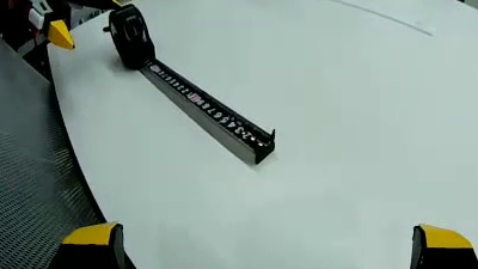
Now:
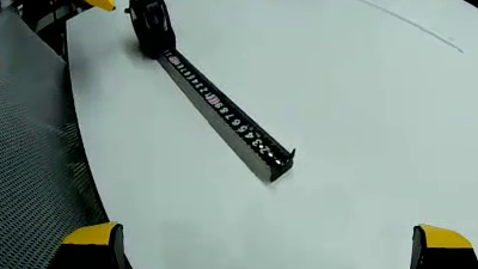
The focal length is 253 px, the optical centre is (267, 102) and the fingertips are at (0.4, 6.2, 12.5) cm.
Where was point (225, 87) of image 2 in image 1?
[205, 87]
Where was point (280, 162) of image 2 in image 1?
[262, 144]
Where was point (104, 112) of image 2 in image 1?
[92, 123]
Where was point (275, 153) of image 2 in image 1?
[257, 137]
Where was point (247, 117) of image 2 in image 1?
[228, 109]
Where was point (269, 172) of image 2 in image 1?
[253, 155]
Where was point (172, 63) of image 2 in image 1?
[153, 71]
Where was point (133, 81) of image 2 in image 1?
[117, 91]
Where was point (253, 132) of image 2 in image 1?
[235, 121]
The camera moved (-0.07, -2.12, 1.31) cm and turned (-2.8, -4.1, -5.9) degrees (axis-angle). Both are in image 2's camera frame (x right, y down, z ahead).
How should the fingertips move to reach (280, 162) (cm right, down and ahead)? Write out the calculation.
Match in image 1: (262, 144)
Lens distortion: small
With the camera's turn undone = (262, 144) rotated by (2.8, 4.1, 5.9) degrees = (276, 132)
Disparity in y = 132 - 162 = -30 px
Pixels from centre = 132 - 102 = 30 px
Depth = (focal length × move down - pixels from centre × move ahead) / disparity = (253 × (-2.12) - 30 × 1.31) / (-30) = (-536.36 - 39.3) / (-30) = -575.66 / (-30) = 19.2 cm
Right of the camera = (x - centre x) × depth / focal length = (280 - 267) × 19.2 / 253 = 1.0 cm
Down from the camera = (y - centre y) × depth / focal length = (162 - 102) × 19.2 / 253 = 4.6 cm
Offset = (right, down, depth) - fingertips = (1.0, 4.6, 19.2) - (0.4, 6.2, 12.5) = (0.6, -1.6, 6.7) cm
Would the fingertips close on that exact spot? no
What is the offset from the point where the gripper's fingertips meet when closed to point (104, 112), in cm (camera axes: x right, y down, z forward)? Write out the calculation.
Match in image 1: (92, 123)
Lens distortion: too large to triangulate
Depth by eye ≈ 24.7 cm
Right of the camera ≈ -18.7 cm
Down from the camera ≈ 1.2 cm
Offset = (right, down, depth) - fingertips = (-18.7, 1.2, 24.7) - (0.4, 6.2, 12.5) = (-19.1, -5.0, 12.2) cm
Would the fingertips close on that exact spot? no
